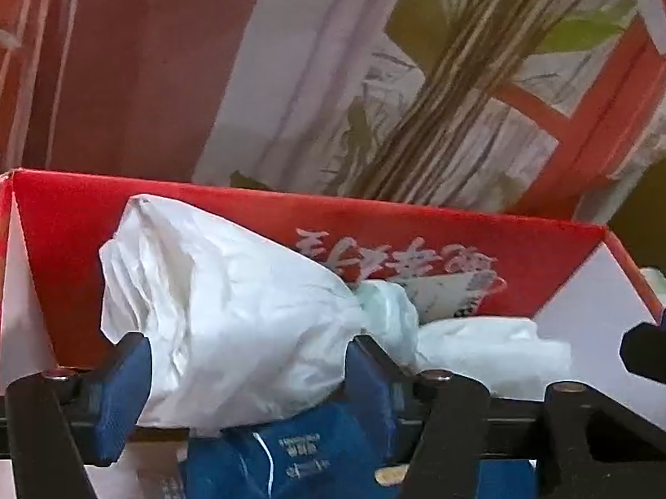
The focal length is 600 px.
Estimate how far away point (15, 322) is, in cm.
16.7
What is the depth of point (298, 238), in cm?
22.8
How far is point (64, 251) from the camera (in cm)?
20.8
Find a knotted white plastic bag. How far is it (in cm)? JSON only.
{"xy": [249, 327], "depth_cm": 18.0}
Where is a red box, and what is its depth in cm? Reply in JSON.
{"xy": [571, 276], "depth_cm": 28.9}
